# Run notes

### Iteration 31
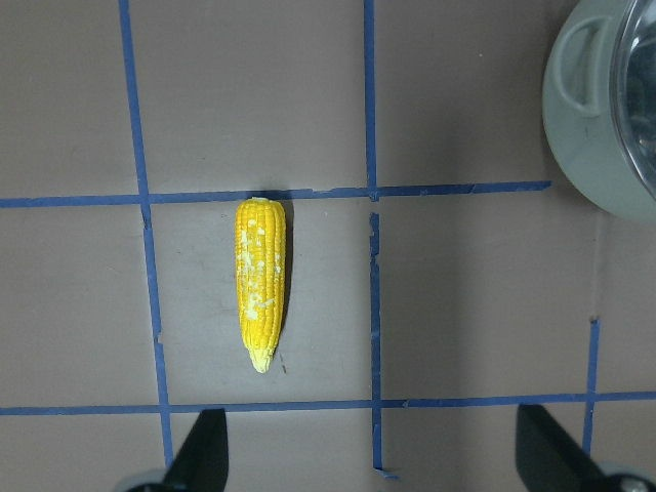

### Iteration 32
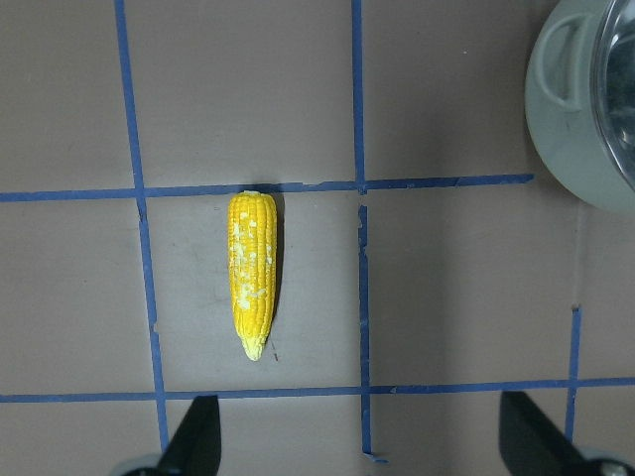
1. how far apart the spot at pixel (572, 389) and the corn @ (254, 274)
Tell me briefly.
About 39.2 cm, straight-line.
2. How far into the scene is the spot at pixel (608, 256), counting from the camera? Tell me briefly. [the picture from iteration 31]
Estimated at 50.3 cm.
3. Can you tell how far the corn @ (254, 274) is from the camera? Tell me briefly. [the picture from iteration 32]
It's about 46.1 cm away.
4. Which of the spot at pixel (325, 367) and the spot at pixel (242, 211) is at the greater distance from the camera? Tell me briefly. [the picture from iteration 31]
The spot at pixel (325, 367) is deeper.
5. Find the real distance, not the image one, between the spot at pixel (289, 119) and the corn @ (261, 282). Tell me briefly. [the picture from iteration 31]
That's roughly 16.6 cm.
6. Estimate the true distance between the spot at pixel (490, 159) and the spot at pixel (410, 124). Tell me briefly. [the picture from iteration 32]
Around 9.3 cm, point to point.
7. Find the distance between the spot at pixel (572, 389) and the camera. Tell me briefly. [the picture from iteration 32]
53.4 cm.
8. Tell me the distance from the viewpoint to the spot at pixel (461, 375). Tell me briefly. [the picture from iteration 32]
Depth: 53.1 cm.
